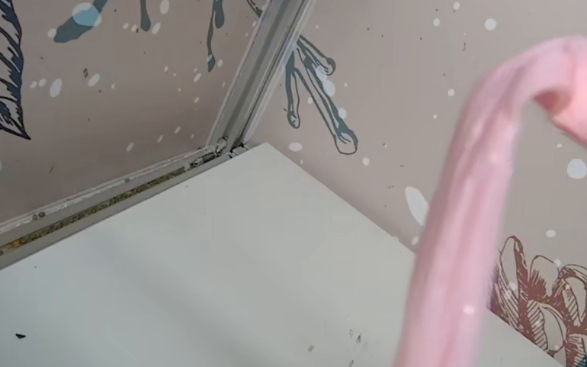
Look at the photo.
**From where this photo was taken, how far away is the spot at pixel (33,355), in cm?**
I'd estimate 33.8cm.

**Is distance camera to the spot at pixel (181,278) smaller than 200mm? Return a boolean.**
false

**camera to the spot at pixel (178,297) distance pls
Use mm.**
428mm, roughly.

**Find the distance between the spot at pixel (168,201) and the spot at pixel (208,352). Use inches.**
It's about 6.7in.

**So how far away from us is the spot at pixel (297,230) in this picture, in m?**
About 0.584m.

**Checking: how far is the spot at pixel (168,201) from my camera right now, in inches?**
Its depth is about 20.5in.

